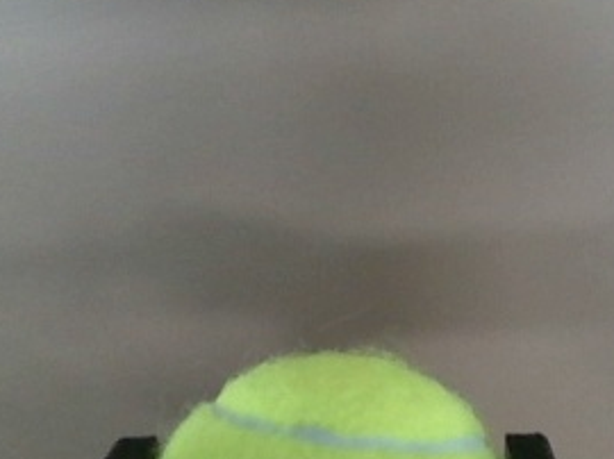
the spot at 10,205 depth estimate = 276 mm
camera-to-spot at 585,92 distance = 222 mm
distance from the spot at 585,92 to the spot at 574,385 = 86 mm
